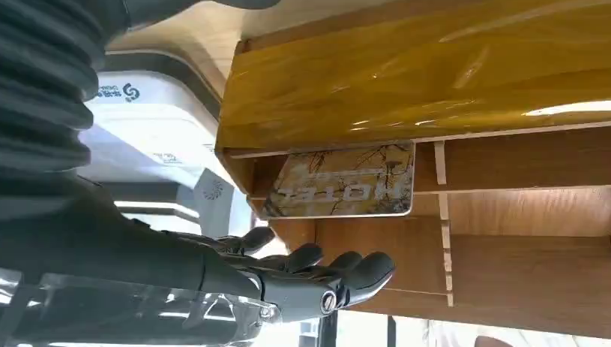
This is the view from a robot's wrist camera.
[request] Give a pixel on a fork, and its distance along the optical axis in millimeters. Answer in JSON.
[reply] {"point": null, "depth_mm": null}
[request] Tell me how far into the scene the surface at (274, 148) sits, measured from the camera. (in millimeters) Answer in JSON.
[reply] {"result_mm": 143}
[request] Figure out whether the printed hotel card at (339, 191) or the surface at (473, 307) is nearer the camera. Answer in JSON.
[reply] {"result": "printed hotel card at (339, 191)"}
